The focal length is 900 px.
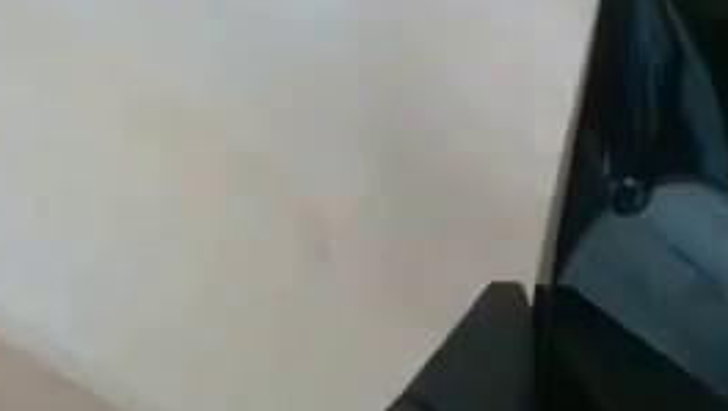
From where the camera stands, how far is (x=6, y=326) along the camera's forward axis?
6.25 inches

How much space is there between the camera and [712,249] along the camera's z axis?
105 millimetres

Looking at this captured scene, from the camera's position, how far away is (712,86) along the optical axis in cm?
10.2

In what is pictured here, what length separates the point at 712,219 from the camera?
105 mm

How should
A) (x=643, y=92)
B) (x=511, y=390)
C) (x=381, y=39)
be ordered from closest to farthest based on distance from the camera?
(x=511, y=390), (x=643, y=92), (x=381, y=39)

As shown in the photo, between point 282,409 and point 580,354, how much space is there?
0.298 ft

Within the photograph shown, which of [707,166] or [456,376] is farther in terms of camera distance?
[707,166]

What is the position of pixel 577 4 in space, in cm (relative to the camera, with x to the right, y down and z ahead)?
(3.9, -3.6, 15.8)

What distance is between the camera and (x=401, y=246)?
0.16m

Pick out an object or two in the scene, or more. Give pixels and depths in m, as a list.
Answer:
- teardrop plate (710, 164): 0.104 m

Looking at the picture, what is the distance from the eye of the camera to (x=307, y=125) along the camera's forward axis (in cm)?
15.8

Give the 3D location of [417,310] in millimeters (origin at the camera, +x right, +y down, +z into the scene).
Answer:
(10, 19, 164)

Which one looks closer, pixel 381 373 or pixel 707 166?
pixel 707 166

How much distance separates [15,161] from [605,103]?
3.96 inches

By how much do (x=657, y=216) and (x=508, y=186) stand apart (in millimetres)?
59

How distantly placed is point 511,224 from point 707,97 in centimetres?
6.4

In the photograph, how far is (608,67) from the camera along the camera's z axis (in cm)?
10.2

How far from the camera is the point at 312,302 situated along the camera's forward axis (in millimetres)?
162
